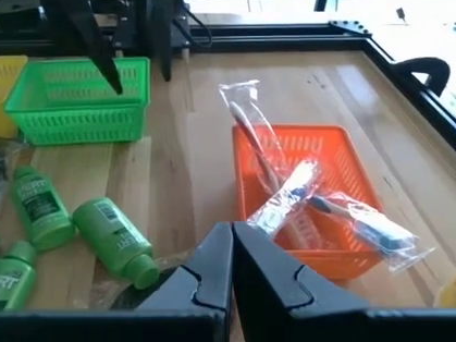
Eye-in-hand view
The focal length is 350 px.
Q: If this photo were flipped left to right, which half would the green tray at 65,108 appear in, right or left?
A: right
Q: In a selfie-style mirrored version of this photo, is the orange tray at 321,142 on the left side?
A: yes
